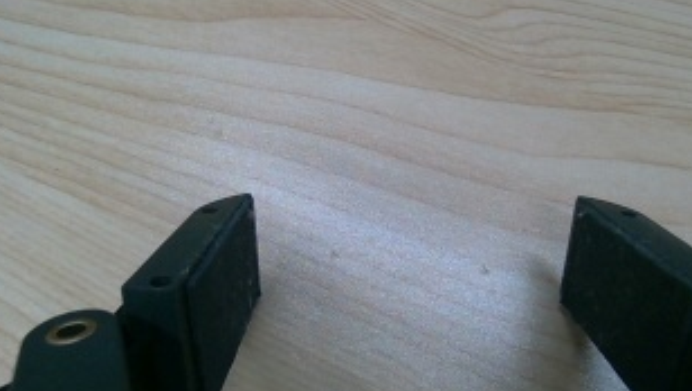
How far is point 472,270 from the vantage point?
0.105 metres

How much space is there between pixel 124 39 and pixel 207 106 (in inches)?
1.49

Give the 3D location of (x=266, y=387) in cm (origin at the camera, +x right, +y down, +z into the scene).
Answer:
(-1.6, 3.8, 9.5)

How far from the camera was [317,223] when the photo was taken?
0.113 metres

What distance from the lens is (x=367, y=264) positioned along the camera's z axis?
107mm

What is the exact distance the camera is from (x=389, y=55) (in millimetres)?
139

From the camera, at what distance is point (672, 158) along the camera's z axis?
11.8cm

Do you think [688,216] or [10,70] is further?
[10,70]

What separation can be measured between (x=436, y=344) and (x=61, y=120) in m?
0.110

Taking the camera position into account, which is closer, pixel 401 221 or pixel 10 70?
pixel 401 221

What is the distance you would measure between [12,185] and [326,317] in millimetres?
84

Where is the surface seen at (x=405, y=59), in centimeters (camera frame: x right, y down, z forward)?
(1.7, -3.8, 13.7)

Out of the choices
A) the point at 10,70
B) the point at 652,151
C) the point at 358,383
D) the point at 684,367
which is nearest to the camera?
the point at 684,367

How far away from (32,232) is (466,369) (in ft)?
0.332

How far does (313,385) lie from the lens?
95 millimetres

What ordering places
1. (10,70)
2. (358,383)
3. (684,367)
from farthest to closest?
(10,70), (358,383), (684,367)

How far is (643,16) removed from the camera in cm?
14.3

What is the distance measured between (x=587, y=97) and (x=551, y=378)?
76mm

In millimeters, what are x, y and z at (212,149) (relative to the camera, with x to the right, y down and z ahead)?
(-33, -11, 125)

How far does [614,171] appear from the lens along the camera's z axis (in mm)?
116

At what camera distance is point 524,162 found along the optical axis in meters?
0.119

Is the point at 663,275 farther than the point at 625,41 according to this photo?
No

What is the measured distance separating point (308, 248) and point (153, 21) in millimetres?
89
